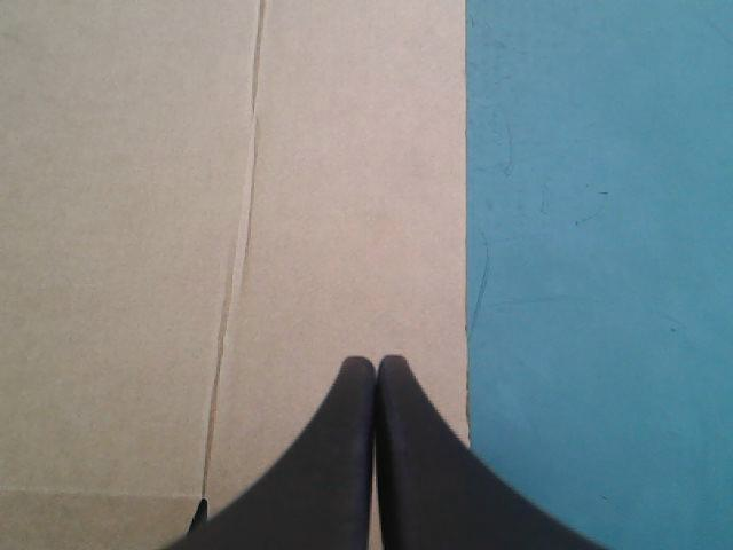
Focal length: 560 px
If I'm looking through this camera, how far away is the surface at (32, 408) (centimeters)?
23.2 centimetres, roughly.

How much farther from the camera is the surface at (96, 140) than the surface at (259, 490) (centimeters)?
The surface at (96, 140) is 19.7 centimetres farther back.

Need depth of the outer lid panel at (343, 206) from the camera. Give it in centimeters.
Around 25.7 centimetres.

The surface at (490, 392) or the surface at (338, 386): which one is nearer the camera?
Closer: the surface at (338, 386)

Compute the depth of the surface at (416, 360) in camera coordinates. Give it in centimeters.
Roughly 23.6 centimetres.

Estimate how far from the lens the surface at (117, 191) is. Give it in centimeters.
26.1 centimetres.

